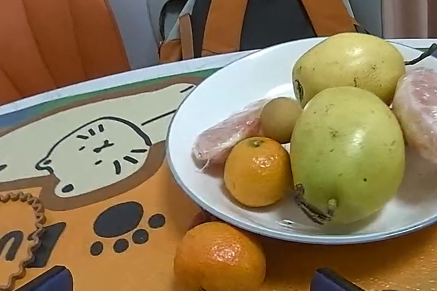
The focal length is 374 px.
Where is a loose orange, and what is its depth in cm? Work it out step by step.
Pixel: (219, 265)
Endpoints: (176, 246), (260, 288)
Apparent size = √((260 − 176)² + (288 − 246)²) = 94 px
Real size ≈ 4.3 cm
Distance = focal length × real size ÷ apparent size = 374 × 4.3 ÷ 94 = 17.1 cm
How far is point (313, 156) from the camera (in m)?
0.16
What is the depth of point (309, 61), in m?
0.22
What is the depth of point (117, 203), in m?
0.26
